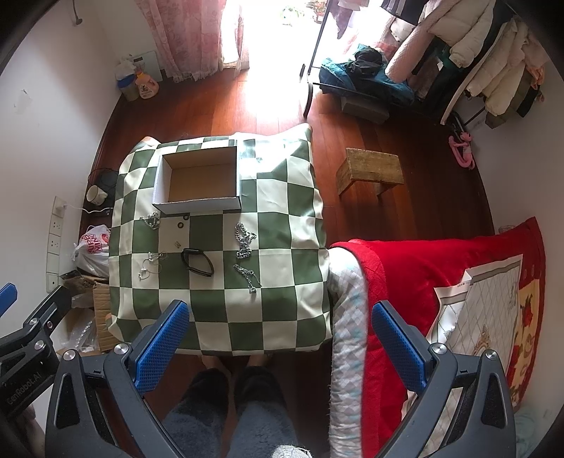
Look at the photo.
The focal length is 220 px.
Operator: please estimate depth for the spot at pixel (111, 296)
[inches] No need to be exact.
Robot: 17 in
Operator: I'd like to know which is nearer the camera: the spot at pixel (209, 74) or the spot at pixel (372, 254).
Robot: the spot at pixel (372, 254)
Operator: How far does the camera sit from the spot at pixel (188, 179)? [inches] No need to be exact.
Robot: 18 in
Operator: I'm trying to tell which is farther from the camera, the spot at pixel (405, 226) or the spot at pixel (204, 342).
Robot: the spot at pixel (405, 226)
